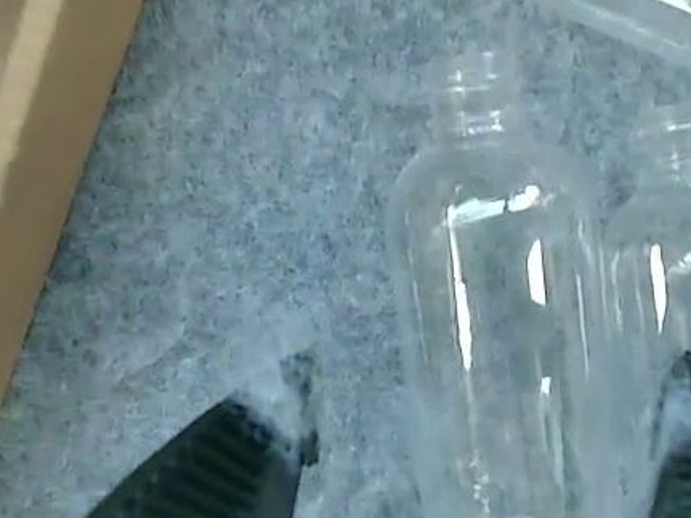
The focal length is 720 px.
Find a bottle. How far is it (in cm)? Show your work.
Position in the image: (496, 255)
Opposite edges: (405, 358), (600, 343)
Size in the image = √((600 − 405)² + (358 − 343)²) = 196 px
True size ≈ 4.4 cm
Distance = focal length × true size / size in the image = 720 × 4.4 / 196 = 16.2 cm
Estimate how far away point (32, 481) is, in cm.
18.0
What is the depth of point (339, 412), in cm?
17.2
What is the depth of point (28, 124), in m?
0.124
